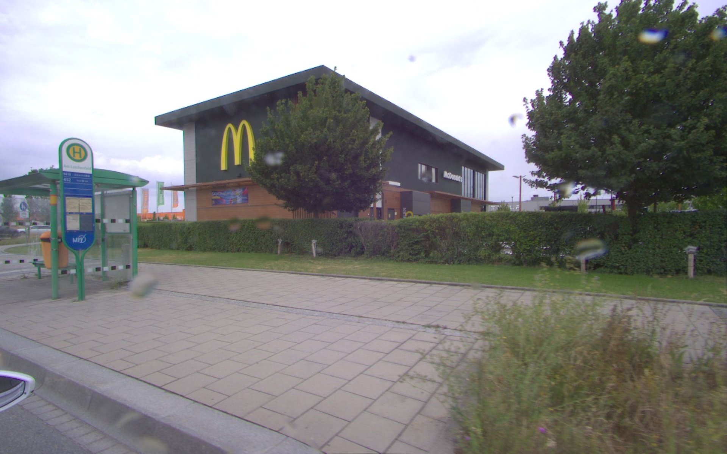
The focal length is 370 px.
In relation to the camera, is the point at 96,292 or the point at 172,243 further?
the point at 172,243

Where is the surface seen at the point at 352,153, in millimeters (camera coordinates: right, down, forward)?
(-404, -2728, 13169)

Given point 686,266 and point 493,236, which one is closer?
point 686,266

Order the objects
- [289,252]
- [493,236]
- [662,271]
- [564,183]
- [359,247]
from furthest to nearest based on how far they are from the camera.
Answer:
[289,252]
[359,247]
[493,236]
[564,183]
[662,271]

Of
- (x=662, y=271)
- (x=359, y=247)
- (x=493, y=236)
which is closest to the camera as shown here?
(x=662, y=271)

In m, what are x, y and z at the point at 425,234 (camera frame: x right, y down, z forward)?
(1.91, 0.01, 11.55)

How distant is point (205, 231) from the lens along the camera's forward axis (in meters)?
17.3

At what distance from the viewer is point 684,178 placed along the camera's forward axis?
23.5 ft

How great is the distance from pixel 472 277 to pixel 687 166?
14.5 ft

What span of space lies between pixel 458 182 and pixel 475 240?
32904 mm

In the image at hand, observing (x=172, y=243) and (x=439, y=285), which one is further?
(x=172, y=243)

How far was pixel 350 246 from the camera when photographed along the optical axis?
13.5 meters

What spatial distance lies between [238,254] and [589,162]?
493 inches

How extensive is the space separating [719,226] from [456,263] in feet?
19.0

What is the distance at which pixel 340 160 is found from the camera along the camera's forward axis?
12.7m

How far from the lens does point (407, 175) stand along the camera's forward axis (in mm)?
31780

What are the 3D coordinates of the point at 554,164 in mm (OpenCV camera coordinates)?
(4098, -1438, 8005)

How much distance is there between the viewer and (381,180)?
1488 cm

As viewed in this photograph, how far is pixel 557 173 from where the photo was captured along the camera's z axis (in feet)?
26.6

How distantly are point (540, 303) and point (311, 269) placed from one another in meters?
5.92

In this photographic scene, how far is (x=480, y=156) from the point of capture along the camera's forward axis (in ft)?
143

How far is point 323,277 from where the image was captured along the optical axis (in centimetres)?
885

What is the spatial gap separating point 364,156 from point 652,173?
330 inches
